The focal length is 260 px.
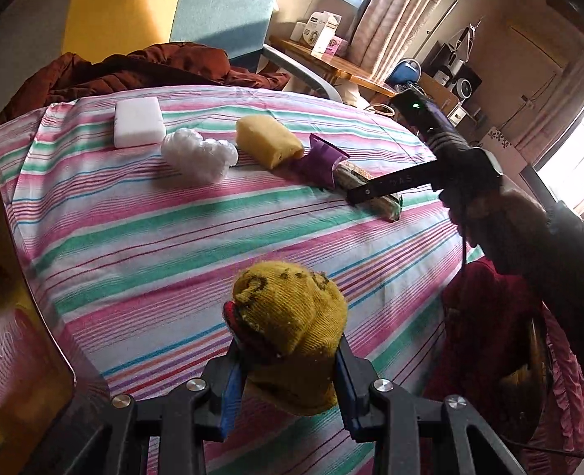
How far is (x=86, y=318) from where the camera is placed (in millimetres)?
115

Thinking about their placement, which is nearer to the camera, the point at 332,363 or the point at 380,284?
the point at 332,363

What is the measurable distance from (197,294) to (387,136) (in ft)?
1.86

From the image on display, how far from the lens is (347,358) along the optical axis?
8.9 cm

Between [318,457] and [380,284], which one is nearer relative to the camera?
[318,457]

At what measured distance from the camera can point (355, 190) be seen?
0.29m

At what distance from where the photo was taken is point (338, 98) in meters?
0.69

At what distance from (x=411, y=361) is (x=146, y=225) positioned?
249 mm

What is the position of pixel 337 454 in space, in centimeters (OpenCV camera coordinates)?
(3.1, 13.9, 12.0)

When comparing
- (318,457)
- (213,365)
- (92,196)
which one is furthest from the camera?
(92,196)

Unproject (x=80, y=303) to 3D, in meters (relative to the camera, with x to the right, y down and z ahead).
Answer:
(-0.136, 0.037, 0.118)

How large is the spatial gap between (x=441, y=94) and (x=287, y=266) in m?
2.34

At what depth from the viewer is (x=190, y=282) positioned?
0.531 feet

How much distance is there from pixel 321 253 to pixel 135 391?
18.3cm

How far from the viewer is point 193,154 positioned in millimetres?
205

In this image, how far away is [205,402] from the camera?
0.216ft

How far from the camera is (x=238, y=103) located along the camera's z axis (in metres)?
0.36

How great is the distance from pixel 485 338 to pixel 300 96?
0.53 metres

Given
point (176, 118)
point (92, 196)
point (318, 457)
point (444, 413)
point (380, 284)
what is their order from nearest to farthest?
1. point (444, 413)
2. point (318, 457)
3. point (92, 196)
4. point (380, 284)
5. point (176, 118)

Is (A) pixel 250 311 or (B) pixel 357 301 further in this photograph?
(B) pixel 357 301

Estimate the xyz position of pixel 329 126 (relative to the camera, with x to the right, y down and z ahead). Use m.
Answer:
(0.068, -0.205, 0.434)

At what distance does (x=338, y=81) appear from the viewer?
90.2 cm

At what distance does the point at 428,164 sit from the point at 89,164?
12.76 inches
